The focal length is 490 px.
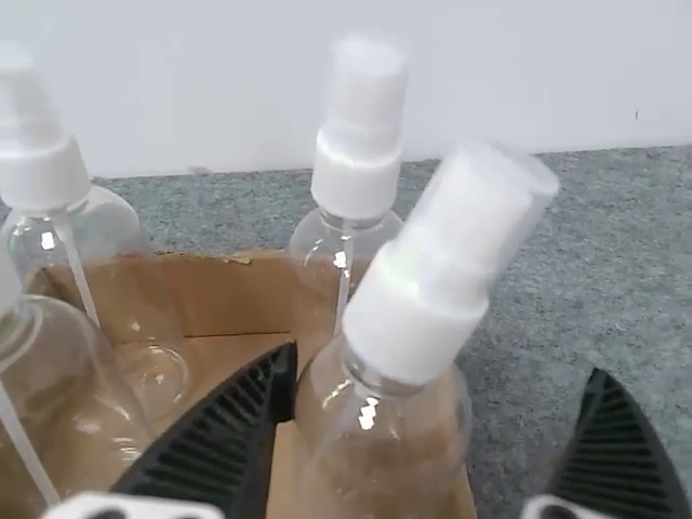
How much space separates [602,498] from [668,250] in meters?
0.229

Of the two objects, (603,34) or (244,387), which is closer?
(244,387)

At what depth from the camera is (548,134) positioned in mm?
338

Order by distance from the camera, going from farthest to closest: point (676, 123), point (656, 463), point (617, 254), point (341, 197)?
point (676, 123), point (617, 254), point (341, 197), point (656, 463)

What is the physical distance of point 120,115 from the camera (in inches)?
11.71

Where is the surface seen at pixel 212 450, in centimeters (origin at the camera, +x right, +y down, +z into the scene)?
(-2.6, 3.4, 8.8)

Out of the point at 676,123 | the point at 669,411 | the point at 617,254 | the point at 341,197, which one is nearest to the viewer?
the point at 341,197

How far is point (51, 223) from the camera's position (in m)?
0.139

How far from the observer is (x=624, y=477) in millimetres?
82

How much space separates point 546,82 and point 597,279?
141 mm

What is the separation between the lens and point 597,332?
226 mm

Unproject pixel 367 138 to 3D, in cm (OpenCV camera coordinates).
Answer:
(0.3, -3.0, 12.0)

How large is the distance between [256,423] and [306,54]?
0.808 ft

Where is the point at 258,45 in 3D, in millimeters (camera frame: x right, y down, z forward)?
(-56, -124, 284)

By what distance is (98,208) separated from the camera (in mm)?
151

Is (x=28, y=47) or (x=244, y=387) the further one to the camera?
(x=28, y=47)

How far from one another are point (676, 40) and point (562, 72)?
0.071 metres

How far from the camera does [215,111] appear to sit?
0.304 metres

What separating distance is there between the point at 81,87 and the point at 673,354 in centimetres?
34.0

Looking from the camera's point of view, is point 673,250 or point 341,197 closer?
point 341,197

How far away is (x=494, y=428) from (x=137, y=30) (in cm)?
27.4

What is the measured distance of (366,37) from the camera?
0.286 meters

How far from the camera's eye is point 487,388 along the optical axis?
0.681 ft
